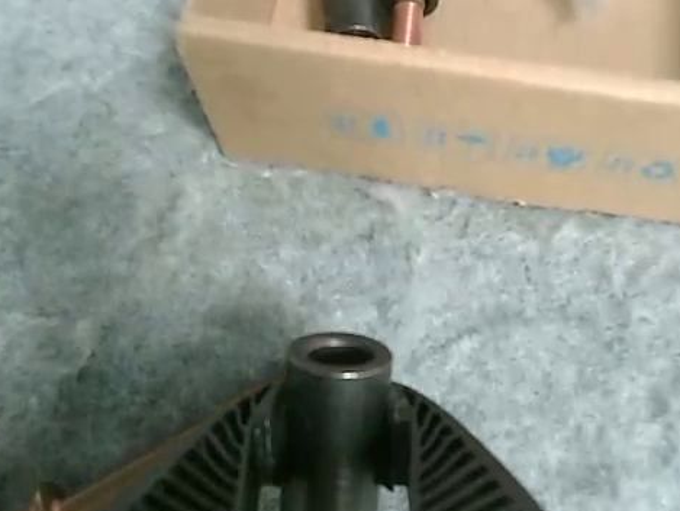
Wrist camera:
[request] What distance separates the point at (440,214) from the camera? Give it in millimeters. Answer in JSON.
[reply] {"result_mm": 178}
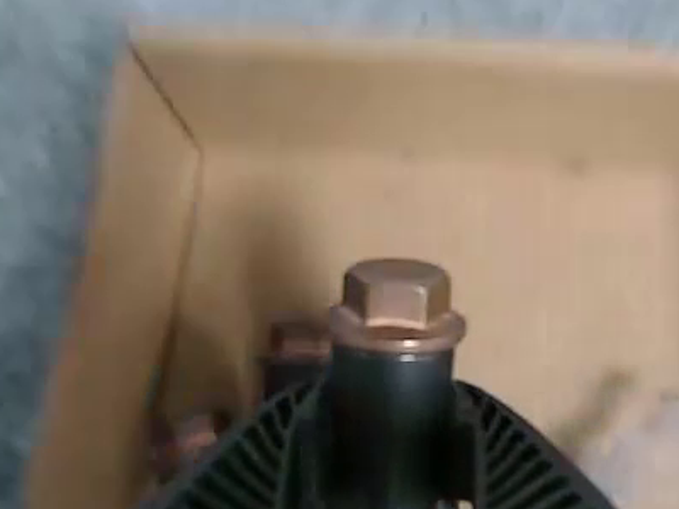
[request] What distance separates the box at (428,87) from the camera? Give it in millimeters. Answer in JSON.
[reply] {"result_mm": 159}
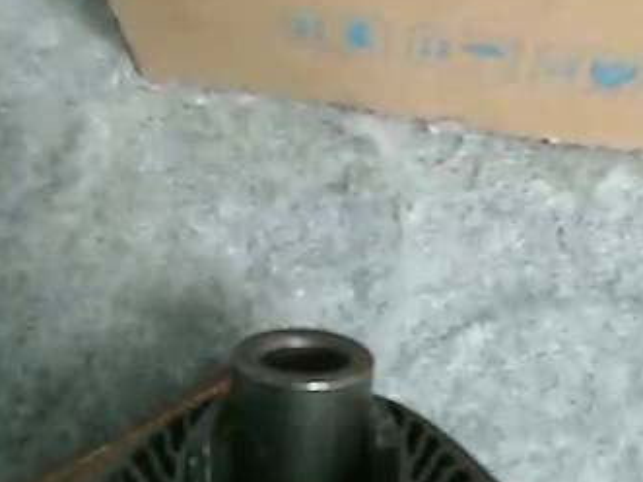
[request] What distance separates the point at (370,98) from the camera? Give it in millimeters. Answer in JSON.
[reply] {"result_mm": 172}
